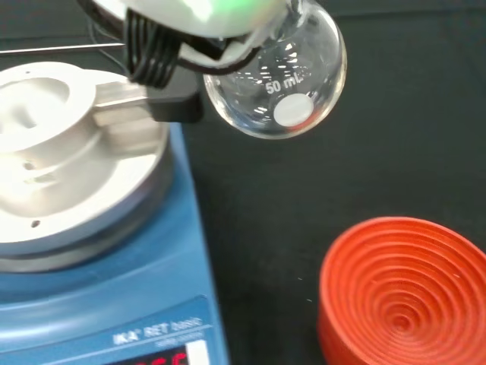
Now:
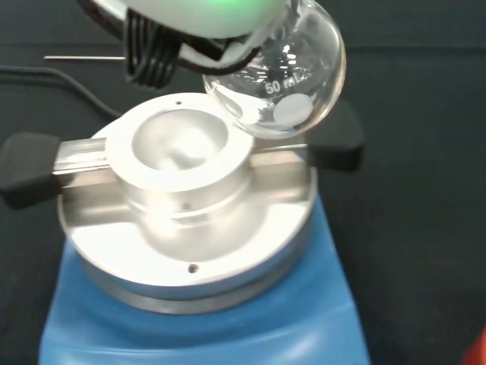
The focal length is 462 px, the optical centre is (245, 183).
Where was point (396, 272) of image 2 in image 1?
[271, 223]
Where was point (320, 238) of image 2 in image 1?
[182, 192]
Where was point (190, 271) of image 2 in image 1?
[33, 226]
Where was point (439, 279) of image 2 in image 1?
[310, 225]
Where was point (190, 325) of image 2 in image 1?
[46, 281]
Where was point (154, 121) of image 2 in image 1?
[3, 89]
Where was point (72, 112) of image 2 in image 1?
out of view
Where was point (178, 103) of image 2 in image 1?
[27, 72]
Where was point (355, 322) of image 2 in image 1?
[204, 260]
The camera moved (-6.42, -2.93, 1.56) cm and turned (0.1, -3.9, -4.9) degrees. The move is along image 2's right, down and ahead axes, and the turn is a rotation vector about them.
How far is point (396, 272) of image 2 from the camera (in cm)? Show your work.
Same point in image 1: (271, 223)
Lens distortion: small
Without the rotation = (271, 223) rotated by (-0.1, 3.9, 4.9) degrees = (299, 227)
Parallax in x = 299 - 396 = -97 px
Pixels from centre = 299 - 245 = 54 px
Depth = (focal length × move right - pixels from centre × move ahead) / parallax = (462 × (-6.42) - 54 × 1.56) / (-97) = (-2966.04 - 84.24) / (-97) = -3050.28 / (-97) = 31.4 cm
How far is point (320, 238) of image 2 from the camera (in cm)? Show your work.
Same point in image 1: (182, 192)
Lens distortion: small
Without the rotation = (182, 192) rotated by (-0.1, 3.9, 4.9) degrees = (213, 189)
Parallax in x = 213 - 320 = -107 px
Pixels from centre = 213 - 245 = -32 px
Depth = (focal length × move right - pixels from centre × move ahead) / parallax = (462 × (-6.42) - (-32) × 1.56) / (-107) = (-2966.04 - (-49.92)) / (-107) = -2916.12 / (-107) = 27.3 cm
